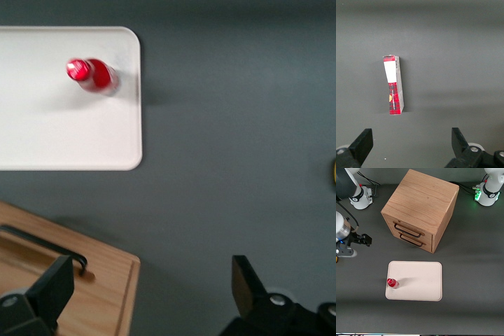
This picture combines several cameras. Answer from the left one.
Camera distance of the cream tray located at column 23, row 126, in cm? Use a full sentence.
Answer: The range from the camera to the cream tray located at column 23, row 126 is 53 cm.
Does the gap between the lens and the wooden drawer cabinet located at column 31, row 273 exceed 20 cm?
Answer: yes
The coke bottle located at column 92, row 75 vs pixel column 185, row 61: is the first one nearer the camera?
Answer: yes
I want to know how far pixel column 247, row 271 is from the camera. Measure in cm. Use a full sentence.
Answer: From the lens, pixel column 247, row 271 is about 12 cm away.
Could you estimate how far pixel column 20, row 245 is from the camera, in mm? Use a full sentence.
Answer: Pixel column 20, row 245 appears at a camera distance of 460 mm.
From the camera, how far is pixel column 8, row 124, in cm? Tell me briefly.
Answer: Pixel column 8, row 124 is at a depth of 53 cm.
